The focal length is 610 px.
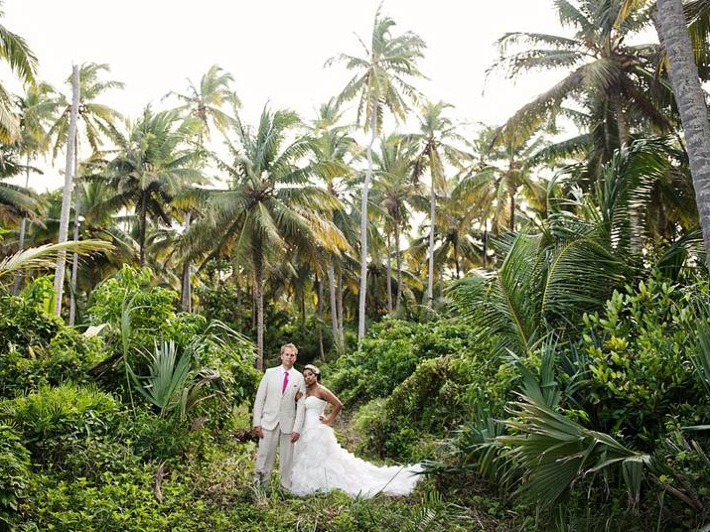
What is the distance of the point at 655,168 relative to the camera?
6.91 metres

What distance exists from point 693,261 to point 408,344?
8628 mm

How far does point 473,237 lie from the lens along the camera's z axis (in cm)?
3580

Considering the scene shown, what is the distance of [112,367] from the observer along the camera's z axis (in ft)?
25.7

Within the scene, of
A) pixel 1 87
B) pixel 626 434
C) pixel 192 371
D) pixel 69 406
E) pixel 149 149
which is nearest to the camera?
pixel 626 434

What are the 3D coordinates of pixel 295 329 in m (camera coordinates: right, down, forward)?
(-3.25, 3.40, 32.89)

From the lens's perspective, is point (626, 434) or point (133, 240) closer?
point (626, 434)

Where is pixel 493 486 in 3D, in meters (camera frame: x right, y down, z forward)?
(1.39, 2.23, 6.34)

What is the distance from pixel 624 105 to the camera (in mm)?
16955

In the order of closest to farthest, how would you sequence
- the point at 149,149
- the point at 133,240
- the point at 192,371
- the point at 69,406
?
the point at 69,406 < the point at 192,371 < the point at 149,149 < the point at 133,240

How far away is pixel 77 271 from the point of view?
29.6 meters

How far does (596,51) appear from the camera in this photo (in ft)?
53.3

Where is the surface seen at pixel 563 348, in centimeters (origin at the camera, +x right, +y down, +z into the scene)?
(204, 81, 616)

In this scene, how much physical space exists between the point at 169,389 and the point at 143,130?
64.5ft

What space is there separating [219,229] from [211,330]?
12119 mm

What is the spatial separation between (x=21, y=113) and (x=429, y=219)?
763 inches

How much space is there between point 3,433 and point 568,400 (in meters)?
4.83

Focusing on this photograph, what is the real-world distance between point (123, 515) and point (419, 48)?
70.4ft

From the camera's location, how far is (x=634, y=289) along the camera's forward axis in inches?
249

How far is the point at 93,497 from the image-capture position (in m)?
5.02

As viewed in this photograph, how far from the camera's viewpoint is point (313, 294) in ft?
117

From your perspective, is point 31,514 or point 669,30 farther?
point 669,30
